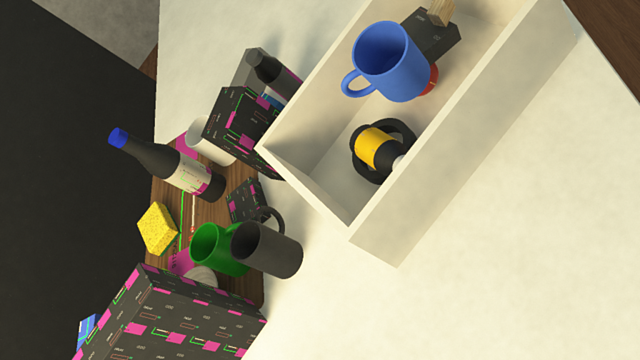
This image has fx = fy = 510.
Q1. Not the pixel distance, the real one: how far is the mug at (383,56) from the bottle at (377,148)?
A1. 12.8 centimeters.

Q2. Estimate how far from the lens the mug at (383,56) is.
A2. 70.2 centimeters.

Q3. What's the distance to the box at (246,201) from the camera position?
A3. 89.2 centimeters.

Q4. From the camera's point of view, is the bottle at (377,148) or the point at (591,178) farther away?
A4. The bottle at (377,148).

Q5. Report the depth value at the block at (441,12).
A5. 68.0 centimeters.

